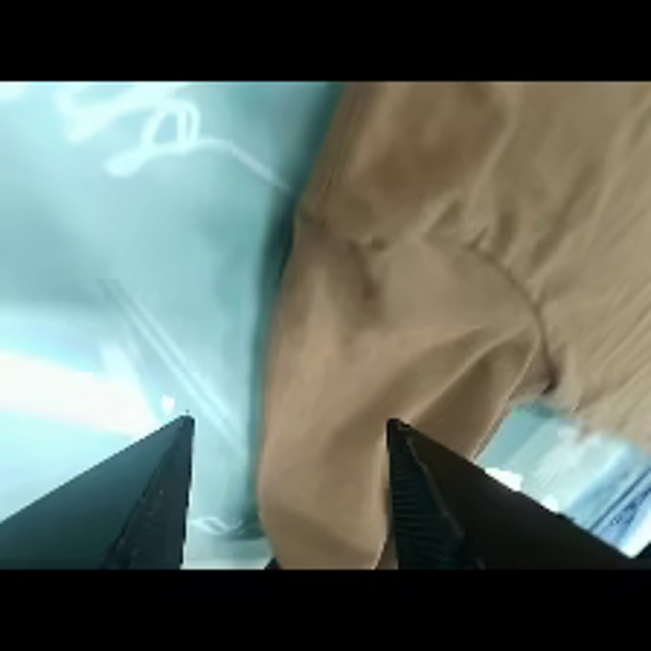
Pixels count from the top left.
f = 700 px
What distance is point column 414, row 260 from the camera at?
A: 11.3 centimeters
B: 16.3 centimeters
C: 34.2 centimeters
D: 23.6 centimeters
D
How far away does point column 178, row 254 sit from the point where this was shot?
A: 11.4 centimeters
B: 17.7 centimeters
B
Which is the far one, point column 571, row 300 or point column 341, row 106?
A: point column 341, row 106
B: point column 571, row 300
B
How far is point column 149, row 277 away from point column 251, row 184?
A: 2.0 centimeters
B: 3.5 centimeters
B
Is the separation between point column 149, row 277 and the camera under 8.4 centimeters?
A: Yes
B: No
B
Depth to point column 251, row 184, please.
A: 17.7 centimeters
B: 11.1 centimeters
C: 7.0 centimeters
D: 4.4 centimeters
A
